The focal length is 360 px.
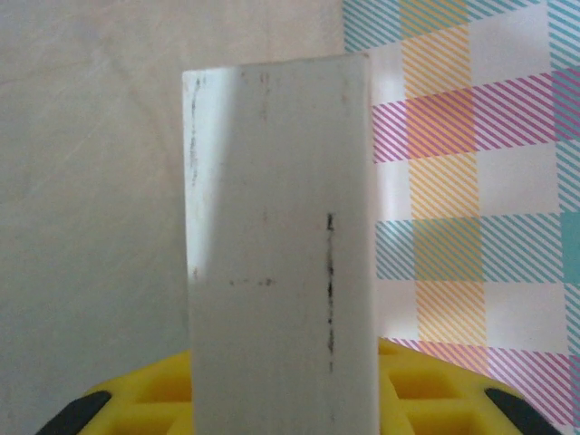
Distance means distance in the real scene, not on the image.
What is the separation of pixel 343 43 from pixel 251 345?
1.812 ft

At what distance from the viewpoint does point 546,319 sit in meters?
0.445

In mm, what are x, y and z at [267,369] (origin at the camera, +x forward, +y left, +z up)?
(53, 3, -23)

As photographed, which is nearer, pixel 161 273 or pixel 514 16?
pixel 161 273

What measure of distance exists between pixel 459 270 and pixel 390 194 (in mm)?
143

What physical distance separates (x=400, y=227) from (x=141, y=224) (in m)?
0.412

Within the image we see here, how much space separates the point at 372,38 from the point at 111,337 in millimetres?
537

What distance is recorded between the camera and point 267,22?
12.66 inches

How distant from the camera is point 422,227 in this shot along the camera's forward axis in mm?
508

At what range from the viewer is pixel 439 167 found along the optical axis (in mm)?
497

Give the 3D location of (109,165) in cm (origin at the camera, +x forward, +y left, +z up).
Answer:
(17.5, 8.7, 2.6)

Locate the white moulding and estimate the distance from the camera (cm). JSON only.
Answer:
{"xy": [280, 245], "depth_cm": 5.3}

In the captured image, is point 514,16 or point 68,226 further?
point 514,16

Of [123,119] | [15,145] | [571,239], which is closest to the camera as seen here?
[15,145]

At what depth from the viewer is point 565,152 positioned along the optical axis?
432 millimetres

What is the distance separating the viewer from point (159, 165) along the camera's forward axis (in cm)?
20.3

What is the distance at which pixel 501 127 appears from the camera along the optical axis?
463 mm

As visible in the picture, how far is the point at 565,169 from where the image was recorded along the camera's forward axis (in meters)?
0.433
